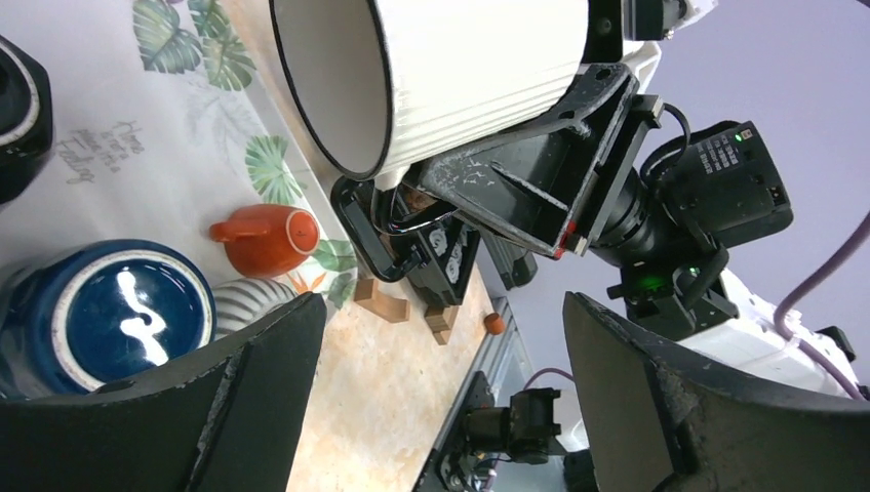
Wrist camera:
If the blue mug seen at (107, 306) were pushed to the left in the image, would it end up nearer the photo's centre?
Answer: no
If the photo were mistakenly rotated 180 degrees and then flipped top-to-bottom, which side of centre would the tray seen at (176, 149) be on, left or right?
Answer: right
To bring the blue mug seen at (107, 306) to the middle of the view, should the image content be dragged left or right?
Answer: right
